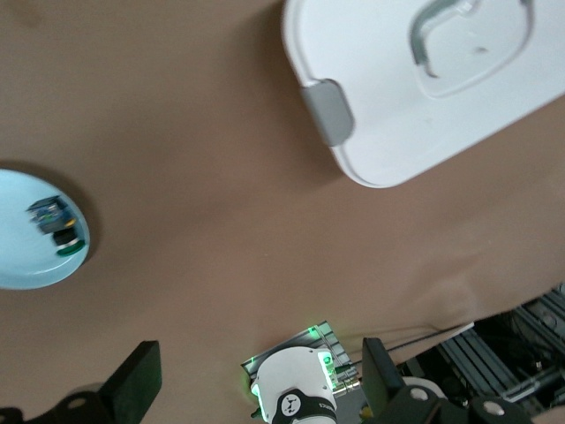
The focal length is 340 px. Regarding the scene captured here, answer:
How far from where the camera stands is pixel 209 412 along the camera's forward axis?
2.459 feet

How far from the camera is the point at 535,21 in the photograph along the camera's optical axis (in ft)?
1.069

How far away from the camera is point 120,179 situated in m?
0.469

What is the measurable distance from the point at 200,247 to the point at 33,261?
23.9 cm

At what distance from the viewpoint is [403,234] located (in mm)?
623

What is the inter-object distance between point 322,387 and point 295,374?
5.8 cm

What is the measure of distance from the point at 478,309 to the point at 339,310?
35.1cm

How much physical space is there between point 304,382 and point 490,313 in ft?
1.561

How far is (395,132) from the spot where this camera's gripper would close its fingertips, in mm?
273

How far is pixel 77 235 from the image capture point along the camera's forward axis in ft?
1.550

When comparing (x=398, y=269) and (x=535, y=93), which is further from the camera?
(x=398, y=269)

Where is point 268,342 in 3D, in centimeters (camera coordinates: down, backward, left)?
(25.3, -68.4, 3.3)

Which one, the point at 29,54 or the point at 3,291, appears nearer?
the point at 29,54

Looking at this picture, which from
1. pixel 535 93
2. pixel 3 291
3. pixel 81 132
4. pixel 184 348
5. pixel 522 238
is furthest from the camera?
pixel 522 238

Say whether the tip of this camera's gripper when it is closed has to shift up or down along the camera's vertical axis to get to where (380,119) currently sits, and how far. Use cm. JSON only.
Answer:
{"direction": "up", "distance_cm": 16.0}

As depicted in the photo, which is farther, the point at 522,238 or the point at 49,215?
the point at 522,238

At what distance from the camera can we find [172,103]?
17.21 inches

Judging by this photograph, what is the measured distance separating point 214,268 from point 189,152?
203 mm

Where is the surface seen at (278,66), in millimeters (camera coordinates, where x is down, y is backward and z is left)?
(-194, -443, 9)

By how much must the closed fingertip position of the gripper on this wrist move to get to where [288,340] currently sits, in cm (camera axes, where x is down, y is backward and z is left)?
(19.0, -52.9, -1.6)

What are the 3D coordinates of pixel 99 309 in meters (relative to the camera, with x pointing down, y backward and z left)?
(0.155, -0.563, 0.309)

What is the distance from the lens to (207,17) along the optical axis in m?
0.400

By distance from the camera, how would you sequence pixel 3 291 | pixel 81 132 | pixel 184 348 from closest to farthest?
pixel 81 132 < pixel 3 291 < pixel 184 348

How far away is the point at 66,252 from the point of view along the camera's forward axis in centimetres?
46.8

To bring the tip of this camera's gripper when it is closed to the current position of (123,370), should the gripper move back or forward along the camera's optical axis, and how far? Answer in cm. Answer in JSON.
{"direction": "back", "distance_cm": 4.1}

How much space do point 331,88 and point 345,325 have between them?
1.724ft

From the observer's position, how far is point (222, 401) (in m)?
0.743
